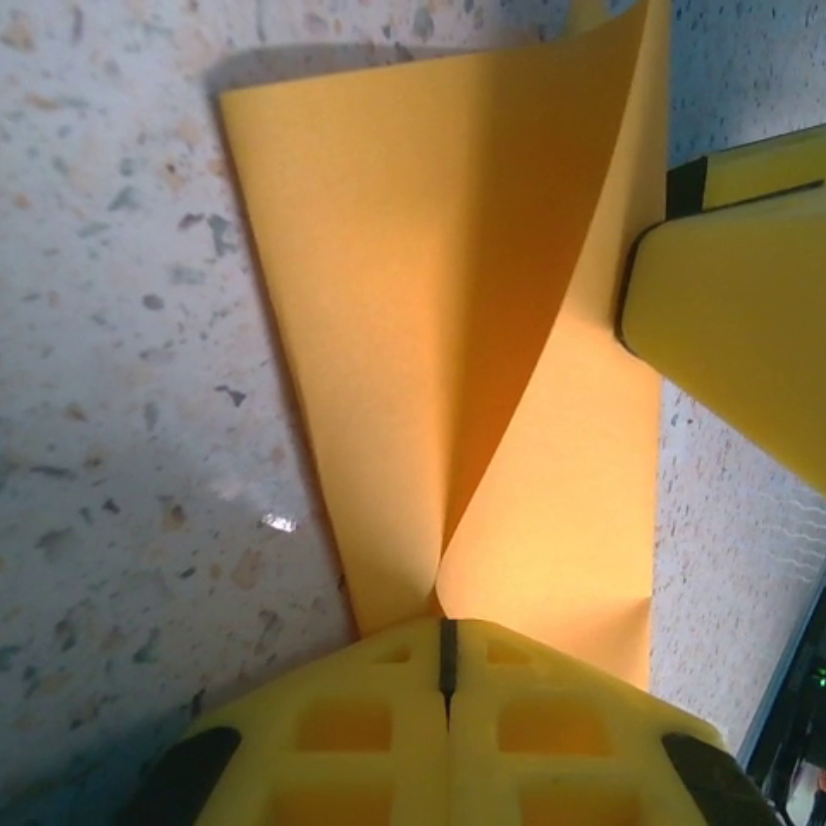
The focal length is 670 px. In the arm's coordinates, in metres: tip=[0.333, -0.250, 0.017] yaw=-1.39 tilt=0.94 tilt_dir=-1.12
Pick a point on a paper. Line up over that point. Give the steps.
Paper: at (406, 293)
Where the gripper would land: (412, 640)
Gap right in the picture ≈ -0.006 m
Gap up in the picture ≈ 0.051 m
Picture right, in the arm's axes = (cos(yaw), sin(yaw)) = (cos(-1.39), sin(-1.39)) = (0.180, -0.984)
Picture up, in the arm's axes = (-sin(yaw), cos(yaw)) = (0.984, 0.180)
Move = gap right · picture right + gap up · picture up = -0.006 · (0.180, -0.984) + 0.051 · (0.984, 0.180) = (0.049, 0.015) m
New position = tip + move = (0.333, -0.250) + (0.049, 0.015) = (0.382, -0.235) m
Length of the move = √(0.049² + 0.015²) = 0.051 m
Lined up already (within 0.02 m)? 0.051 ≥ 0.02, so no
